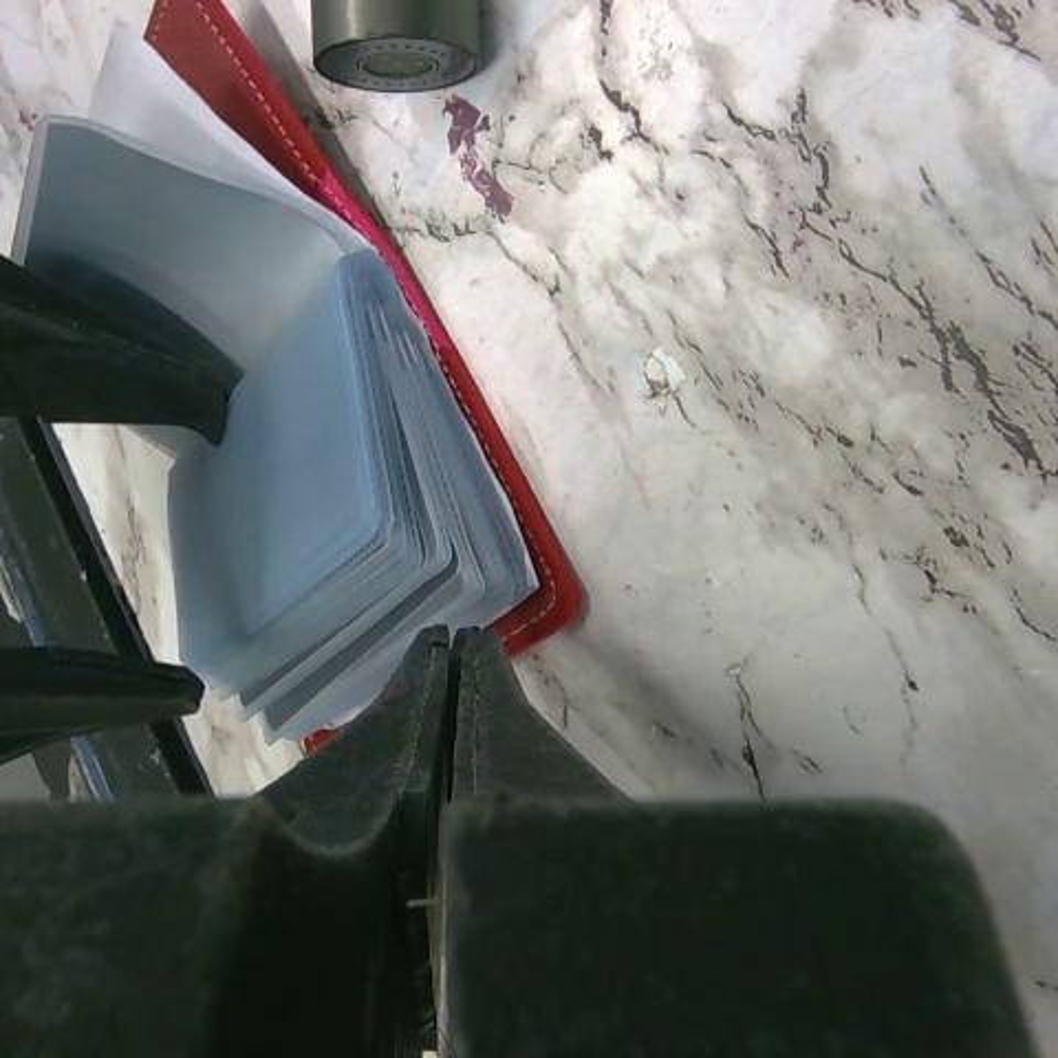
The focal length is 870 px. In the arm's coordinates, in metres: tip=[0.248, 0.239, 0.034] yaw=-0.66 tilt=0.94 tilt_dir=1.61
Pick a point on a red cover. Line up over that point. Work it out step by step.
Red cover: at (197, 34)
Where the gripper would land: (535, 623)
Error right in the image ≈ -0.091 m
Error up in the image ≈ 0.123 m
Image right, in the arm's axes = (cos(yaw), sin(yaw)) = (cos(-0.66), sin(-0.66)) = (0.790, -0.613)
Image up, in the arm's axes = (-sin(yaw), cos(yaw)) = (0.613, 0.790)
Move = error right × image right + error up × image up = -0.091 × (0.790, -0.613) + 0.123 × (0.613, 0.790) = (0.004, 0.153) m
Goal = tip + move = (0.248, 0.239) + (0.004, 0.153) = (0.252, 0.392) m
Distance to move = √(0.004² + 0.153²) = 0.153 m
Lined up already (within 0.02 m)? 0.153 ≥ 0.02, so no
